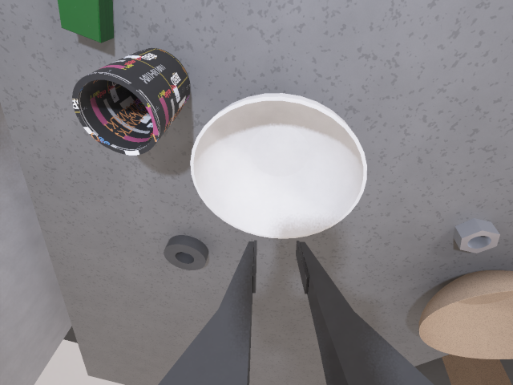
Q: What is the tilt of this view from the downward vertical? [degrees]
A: 42 deg
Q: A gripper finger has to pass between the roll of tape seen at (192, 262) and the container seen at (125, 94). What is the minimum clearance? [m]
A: 0.211 meters
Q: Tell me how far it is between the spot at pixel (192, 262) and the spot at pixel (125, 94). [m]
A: 0.285 meters
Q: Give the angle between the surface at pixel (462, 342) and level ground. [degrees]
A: 55 deg
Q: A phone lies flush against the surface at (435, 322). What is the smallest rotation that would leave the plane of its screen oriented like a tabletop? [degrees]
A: 45 deg
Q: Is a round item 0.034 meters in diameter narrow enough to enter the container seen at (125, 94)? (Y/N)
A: Y
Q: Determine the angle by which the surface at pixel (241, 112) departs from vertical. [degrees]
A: 42 deg
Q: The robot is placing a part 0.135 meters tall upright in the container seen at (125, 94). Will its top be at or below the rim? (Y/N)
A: N
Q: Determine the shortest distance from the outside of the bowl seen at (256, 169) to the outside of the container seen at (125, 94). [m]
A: 0.025 meters
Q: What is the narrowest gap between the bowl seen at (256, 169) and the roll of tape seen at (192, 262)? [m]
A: 0.136 meters
